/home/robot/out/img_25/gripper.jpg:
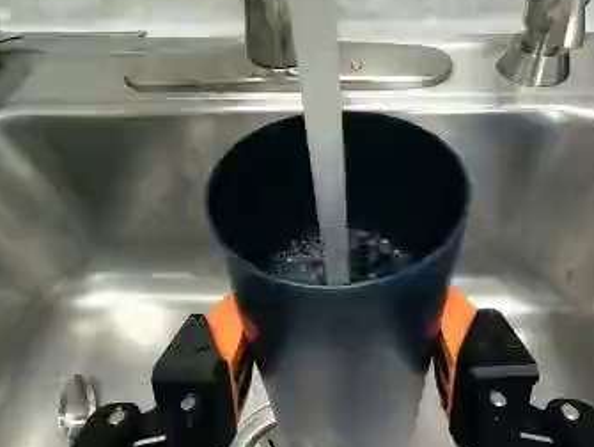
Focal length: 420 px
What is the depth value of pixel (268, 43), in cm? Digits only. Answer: 30.3
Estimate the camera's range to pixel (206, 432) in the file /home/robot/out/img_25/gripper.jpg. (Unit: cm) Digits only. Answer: 12.1
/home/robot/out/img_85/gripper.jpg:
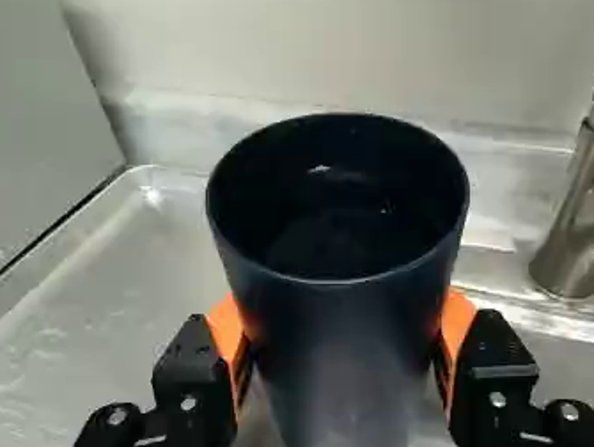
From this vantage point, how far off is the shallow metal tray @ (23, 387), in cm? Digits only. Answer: 34.8
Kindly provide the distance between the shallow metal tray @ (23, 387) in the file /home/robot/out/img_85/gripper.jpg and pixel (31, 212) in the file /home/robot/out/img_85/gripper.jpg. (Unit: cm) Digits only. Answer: 16.5
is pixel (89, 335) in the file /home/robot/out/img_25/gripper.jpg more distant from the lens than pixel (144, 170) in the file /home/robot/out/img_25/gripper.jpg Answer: yep
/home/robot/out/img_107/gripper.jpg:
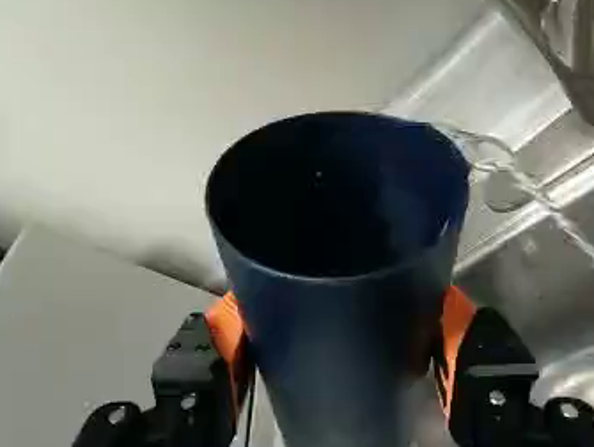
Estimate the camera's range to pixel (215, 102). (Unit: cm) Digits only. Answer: 44.5
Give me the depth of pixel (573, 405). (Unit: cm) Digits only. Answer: 11.5
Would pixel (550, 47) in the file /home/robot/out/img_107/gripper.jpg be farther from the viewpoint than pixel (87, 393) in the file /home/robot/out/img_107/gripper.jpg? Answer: nope
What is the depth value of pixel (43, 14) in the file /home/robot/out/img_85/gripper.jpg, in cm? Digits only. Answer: 40.0
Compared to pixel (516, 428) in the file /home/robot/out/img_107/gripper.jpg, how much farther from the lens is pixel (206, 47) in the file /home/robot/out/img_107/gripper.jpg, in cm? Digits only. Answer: 29.3
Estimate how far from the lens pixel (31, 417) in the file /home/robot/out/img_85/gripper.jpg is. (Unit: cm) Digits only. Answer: 32.8
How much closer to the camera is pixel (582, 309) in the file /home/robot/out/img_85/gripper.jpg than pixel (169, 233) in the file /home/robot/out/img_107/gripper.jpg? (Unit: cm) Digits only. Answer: 26.6
